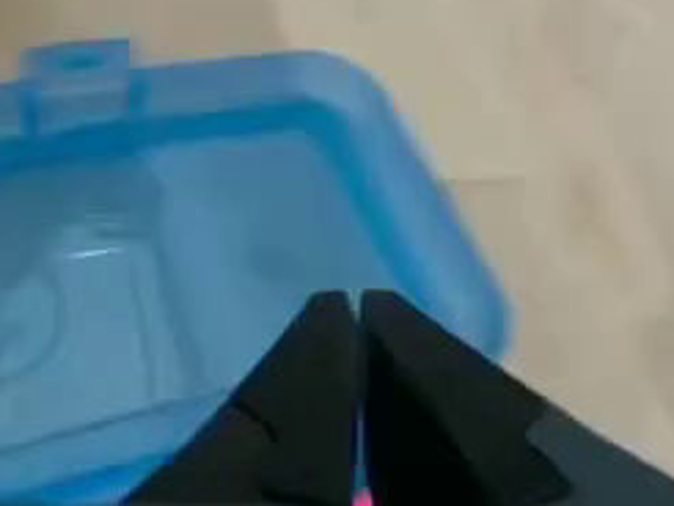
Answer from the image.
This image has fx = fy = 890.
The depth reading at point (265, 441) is 7 cm.
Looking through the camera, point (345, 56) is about 36 cm away.
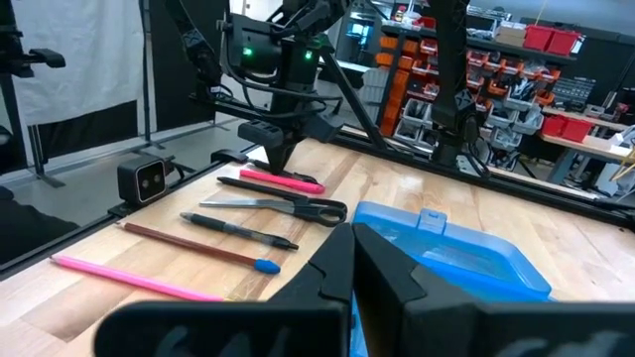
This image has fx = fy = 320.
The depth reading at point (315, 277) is 7 cm.
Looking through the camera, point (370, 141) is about 73 cm away.
